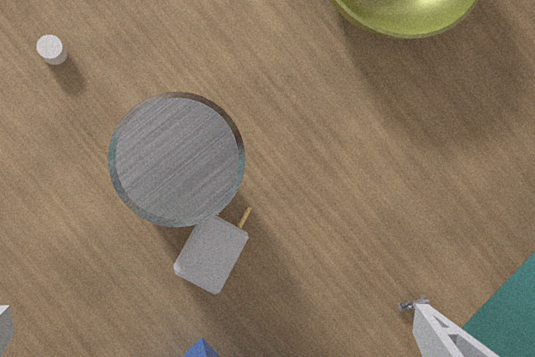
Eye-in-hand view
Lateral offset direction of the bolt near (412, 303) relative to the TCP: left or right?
Right.
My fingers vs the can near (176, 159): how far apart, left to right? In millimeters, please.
25mm left.
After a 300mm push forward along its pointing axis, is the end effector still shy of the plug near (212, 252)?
No.
